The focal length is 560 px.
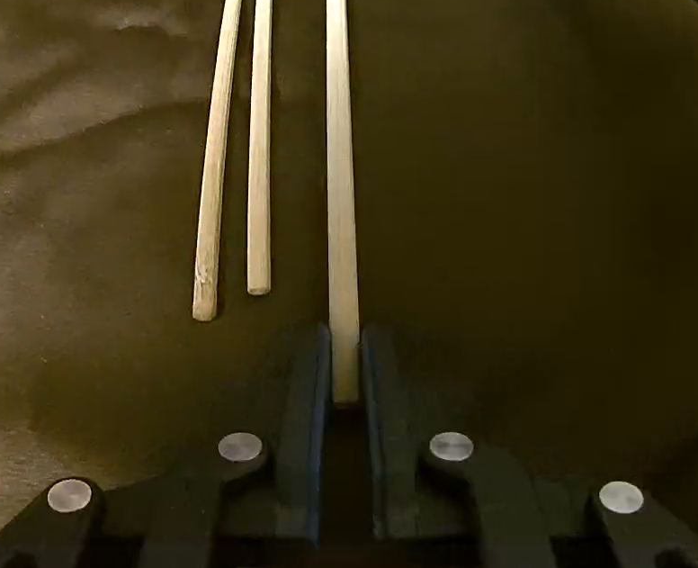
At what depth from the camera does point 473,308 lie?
13.7 cm

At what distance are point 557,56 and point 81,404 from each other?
180 mm

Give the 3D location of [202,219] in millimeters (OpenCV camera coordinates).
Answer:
(-40, -17, 146)

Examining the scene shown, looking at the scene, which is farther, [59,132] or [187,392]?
[59,132]

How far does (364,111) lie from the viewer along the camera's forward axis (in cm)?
16.2

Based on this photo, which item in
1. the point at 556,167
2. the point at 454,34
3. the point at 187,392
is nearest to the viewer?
the point at 187,392

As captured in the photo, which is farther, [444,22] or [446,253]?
[444,22]

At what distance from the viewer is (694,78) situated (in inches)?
4.79

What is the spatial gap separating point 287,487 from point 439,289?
0.075 meters

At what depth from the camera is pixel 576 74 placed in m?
0.163

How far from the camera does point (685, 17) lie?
126mm

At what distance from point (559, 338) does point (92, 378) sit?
0.117m

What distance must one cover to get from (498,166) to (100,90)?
134 mm

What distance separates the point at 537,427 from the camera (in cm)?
12.1

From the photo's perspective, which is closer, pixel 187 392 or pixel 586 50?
pixel 187 392

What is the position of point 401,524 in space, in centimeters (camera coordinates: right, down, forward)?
(0.7, 3.3, 7.0)

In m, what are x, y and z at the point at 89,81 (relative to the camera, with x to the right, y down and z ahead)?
(-0.092, -0.068, 0.170)

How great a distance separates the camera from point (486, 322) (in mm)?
135

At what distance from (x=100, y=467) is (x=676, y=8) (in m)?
0.201

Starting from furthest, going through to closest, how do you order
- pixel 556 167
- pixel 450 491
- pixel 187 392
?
1. pixel 556 167
2. pixel 187 392
3. pixel 450 491

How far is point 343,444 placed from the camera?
125 mm

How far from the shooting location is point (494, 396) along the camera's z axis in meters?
0.127

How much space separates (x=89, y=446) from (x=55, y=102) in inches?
4.66
